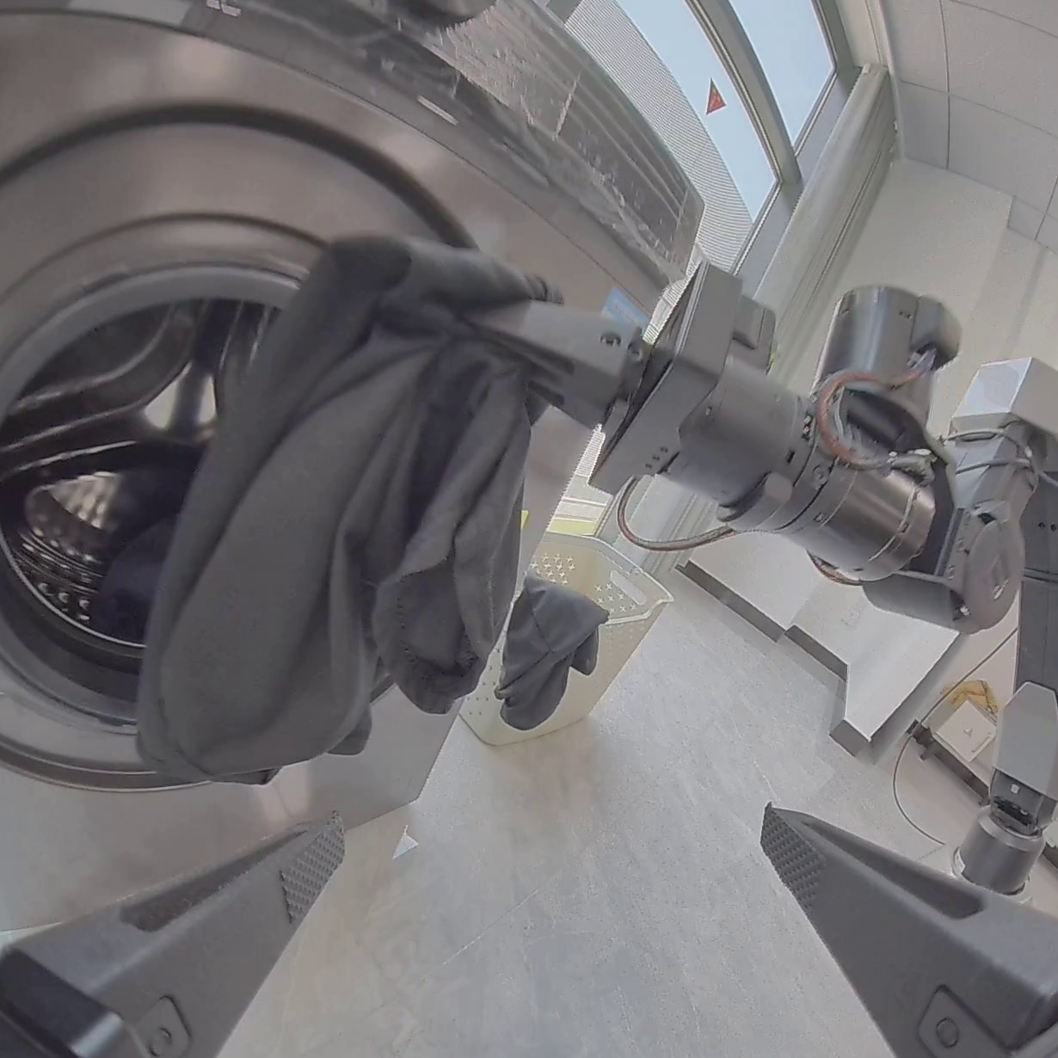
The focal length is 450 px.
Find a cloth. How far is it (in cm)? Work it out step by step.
Pixel: (552, 641)
Edge pixels: (530, 728), (566, 587)
Size in pixels = sqrt((566 - 530)^2 + (728 - 587)^2) = 146 px
Actual size ≈ 22.6 cm
Depth = focal length * actual size / size in pixels = 450 * 22.6 / 146 = 69.7 cm
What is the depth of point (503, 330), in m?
0.146
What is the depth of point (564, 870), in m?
0.652
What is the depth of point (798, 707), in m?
1.644
